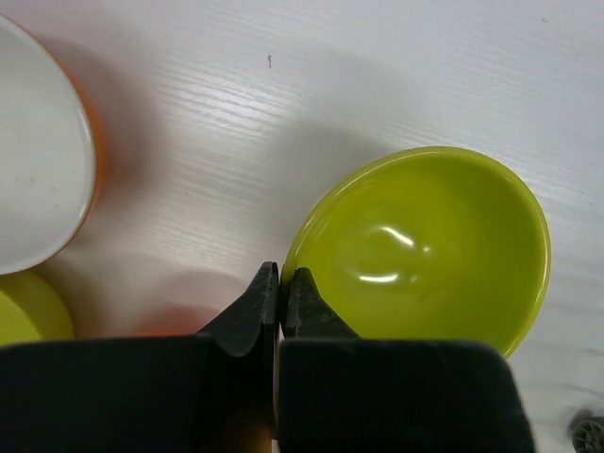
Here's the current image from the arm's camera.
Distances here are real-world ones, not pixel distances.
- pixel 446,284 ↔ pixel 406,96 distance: 10.4 centimetres.
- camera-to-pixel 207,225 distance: 22.1 centimetres.
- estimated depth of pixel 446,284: 17.5 centimetres.
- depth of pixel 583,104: 20.4 centimetres.
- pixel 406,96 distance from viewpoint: 20.3 centimetres.
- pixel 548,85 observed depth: 20.2 centimetres.
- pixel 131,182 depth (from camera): 21.5 centimetres.
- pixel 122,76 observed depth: 20.0 centimetres.
